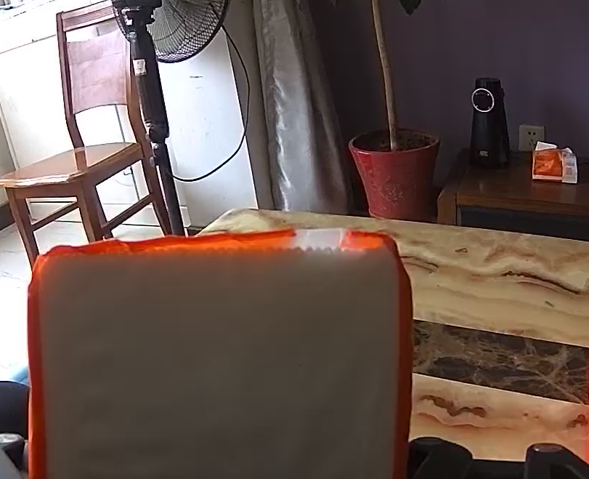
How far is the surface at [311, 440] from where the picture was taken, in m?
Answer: 0.08
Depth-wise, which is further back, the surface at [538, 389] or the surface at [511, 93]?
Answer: surface at [511, 93]
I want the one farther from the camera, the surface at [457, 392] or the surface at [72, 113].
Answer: surface at [72, 113]
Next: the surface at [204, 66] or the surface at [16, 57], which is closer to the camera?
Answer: surface at [204, 66]
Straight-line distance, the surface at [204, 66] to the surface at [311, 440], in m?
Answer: 1.57
